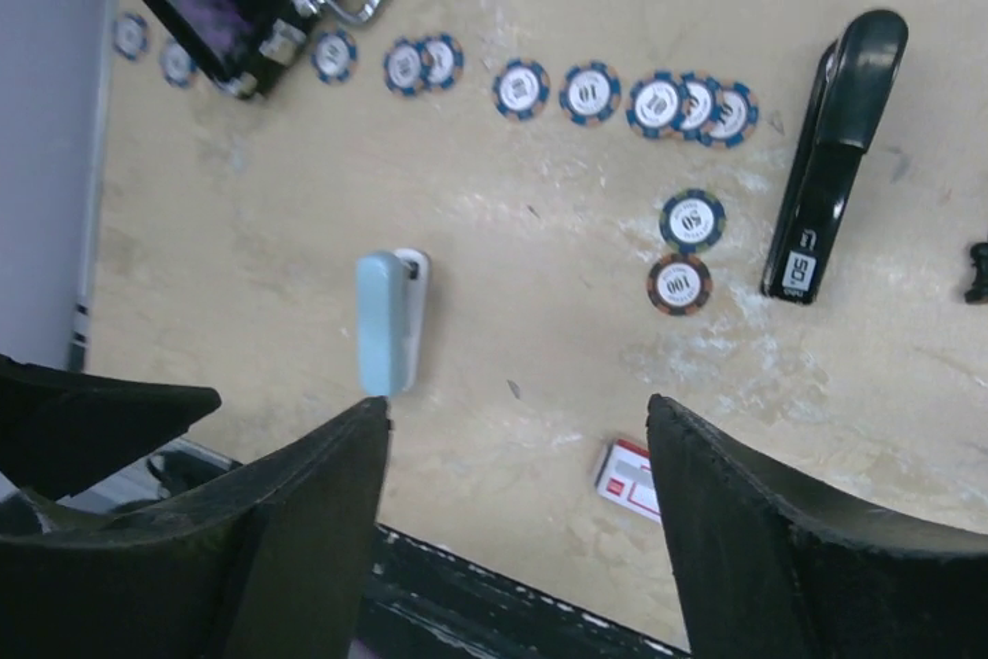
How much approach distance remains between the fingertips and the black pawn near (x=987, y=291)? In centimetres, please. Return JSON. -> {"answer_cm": 14.7}
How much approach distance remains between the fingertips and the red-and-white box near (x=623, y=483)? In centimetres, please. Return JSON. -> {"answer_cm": 11.6}
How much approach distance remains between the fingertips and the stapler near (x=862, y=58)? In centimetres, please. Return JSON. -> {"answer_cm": 20.2}
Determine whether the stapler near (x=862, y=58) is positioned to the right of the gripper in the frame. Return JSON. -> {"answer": true}
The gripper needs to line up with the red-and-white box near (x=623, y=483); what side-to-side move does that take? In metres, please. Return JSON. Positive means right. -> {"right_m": 0.070}
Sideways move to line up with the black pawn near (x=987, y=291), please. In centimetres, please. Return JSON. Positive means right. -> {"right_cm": 24.8}
